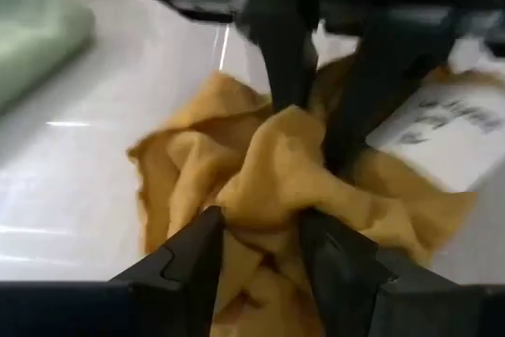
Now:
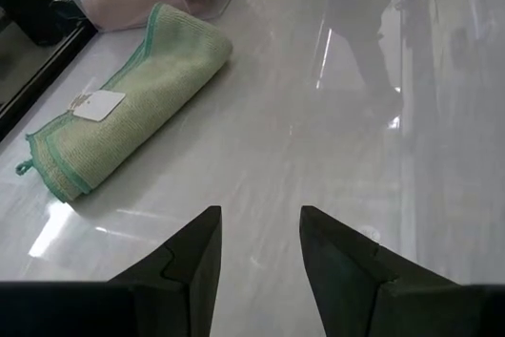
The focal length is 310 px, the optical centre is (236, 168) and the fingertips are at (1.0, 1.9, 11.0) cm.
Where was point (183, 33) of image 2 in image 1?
out of view
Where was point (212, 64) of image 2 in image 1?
[66, 37]
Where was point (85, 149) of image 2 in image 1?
out of view
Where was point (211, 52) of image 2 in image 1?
[65, 21]
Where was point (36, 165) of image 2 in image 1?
out of view
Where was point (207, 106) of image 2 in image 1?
[61, 91]
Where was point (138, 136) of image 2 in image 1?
out of view
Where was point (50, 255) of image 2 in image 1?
out of view
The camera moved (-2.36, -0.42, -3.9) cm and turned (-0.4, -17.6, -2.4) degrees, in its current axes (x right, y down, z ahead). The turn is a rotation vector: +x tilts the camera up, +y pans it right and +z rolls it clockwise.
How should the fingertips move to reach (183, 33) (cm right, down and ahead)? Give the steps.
In image 1: out of view, so can't triangulate
Depth ~ 29.0 cm
Right of the camera = (x - centre x) * depth / focal length = (183 - 236) * 29.0 / 310 = -5.0 cm
Down from the camera = (y - centre y) * depth / focal length = (33 - 168) * 29.0 / 310 = -12.6 cm
Offset = (right, down, depth) - fingertips = (-5.0, -12.6, 29.0) - (1.0, 1.9, 11.0) = (-6.0, -14.5, 18.0) cm
If I closed now, would that point be between the fingertips? no
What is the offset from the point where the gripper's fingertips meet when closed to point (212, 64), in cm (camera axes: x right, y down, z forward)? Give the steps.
In image 1: (66, 37)
Lens distortion: small
Corrected for the turn = (66, 37) rotated by (0.4, 17.6, 2.4) degrees = (180, 44)
Disparity in x = 180 - 212 = -32 px
Pixels from centre = 180 - 236 = -56 px
Depth = (focal length * move right - pixels from centre * move ahead) / disparity = (310 * (-2.36) - (-56) * (-3.9)) / (-32) = (-731.6 - 218.4) / (-32) = -950 / (-32) = 29.7 cm
Right of the camera = (x - centre x) * depth / focal length = (212 - 236) * 29.7 / 310 = -2.3 cm
Down from the camera = (y - centre y) * depth / focal length = (64 - 168) * 29.7 / 310 = -10.0 cm
Offset = (right, down, depth) - fingertips = (-2.3, -10.0, 29.7) - (1.0, 1.9, 11.0) = (-3.3, -11.9, 18.7) cm
If I closed now, would that point be between the fingertips? no
